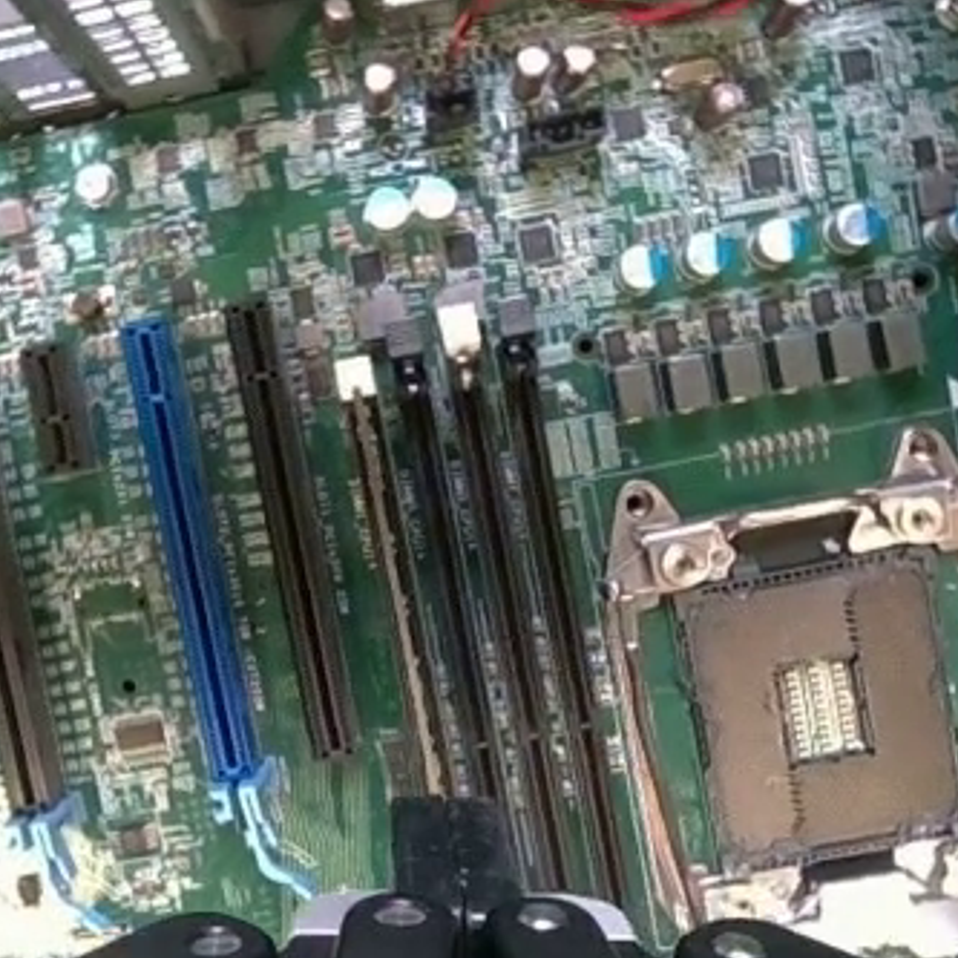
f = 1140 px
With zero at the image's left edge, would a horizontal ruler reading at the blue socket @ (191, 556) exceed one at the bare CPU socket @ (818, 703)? no
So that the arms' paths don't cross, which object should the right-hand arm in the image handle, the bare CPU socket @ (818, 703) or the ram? the bare CPU socket
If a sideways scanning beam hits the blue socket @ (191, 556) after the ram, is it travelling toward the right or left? left
